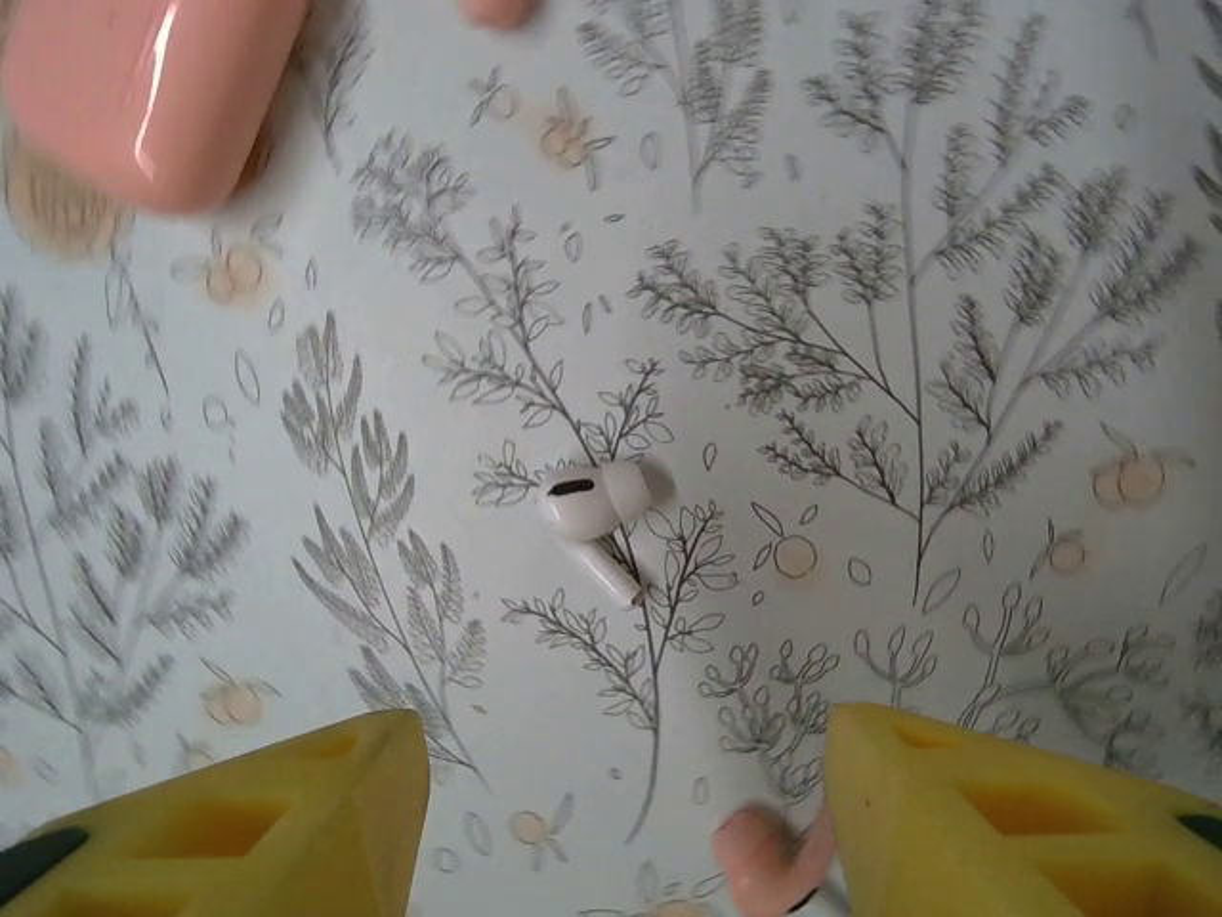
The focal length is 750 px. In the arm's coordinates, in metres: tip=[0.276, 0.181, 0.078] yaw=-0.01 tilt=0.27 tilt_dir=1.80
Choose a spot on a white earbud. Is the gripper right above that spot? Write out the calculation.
White earbud: pixel (587, 501)
Spot straight below the gripper: (642, 571)
Error right in the image ≈ -0.010 m
Error up in the image ≈ 0.019 m
Image right, in the arm's axes = (cos(yaw), sin(yaw)) = (cos(-0.01), sin(-0.01)) = (1.000, -0.010)
Image up, in the arm's axes = (-sin(yaw), cos(yaw)) = (0.010, 1.000)
Move = error right × image right + error up × image up = -0.010 × (1.000, -0.010) + 0.019 × (0.010, 1.000) = (-0.010, 0.019) m
Goal = tip + move = (0.276, 0.181) + (-0.010, 0.019) = (0.266, 0.200) m
Length of the move = √((-0.010)² + 0.019²) = 0.021 m
Lined up (within 0.02 m)? 0.021 ≥ 0.02, so no
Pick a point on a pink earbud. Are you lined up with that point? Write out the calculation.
Pink earbud: pixel (774, 870)
Spot straight below the gripper: (642, 571)
Error right in the image ≈ 0.028 m
Error up in the image ≈ -0.063 m
Image right, in the arm's axes = (cos(yaw), sin(yaw)) = (cos(-0.01), sin(-0.01)) = (1.000, -0.010)
Image up, in the arm's axes = (-sin(yaw), cos(yaw)) = (0.010, 1.000)
Move = error right × image right + error up × image up = 0.028 × (1.000, -0.010) + (-0.063) × (0.010, 1.000) = (0.027, -0.063) m
Goal = tip + move = (0.276, 0.181) + (0.027, -0.063) = (0.303, 0.118) m
Length of the move = √(0.027² + (-0.063)²) = 0.069 m
Lined up (within 0.02 m)? 0.069 ≥ 0.02, so no
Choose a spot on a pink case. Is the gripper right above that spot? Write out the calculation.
Pink case: pixel (142, 94)
Spot straight below the gripper: (642, 571)
Error right in the image ≈ -0.086 m
Error up in the image ≈ 0.094 m
Image right, in the arm's axes = (cos(yaw), sin(yaw)) = (cos(-0.01), sin(-0.01)) = (1.000, -0.010)
Image up, in the arm's axes = (-sin(yaw), cos(yaw)) = (0.010, 1.000)
Move = error right × image right + error up × image up = -0.086 × (1.000, -0.010) + 0.094 × (0.010, 1.000) = (-0.085, 0.095) m
Goal = tip + move = (0.276, 0.181) + (-0.085, 0.095) = (0.191, 0.276) m
Length of the move = √((-0.085)² + 0.095²) = 0.127 m
Lined up (within 0.02 m)? 0.127 ≥ 0.02, so no
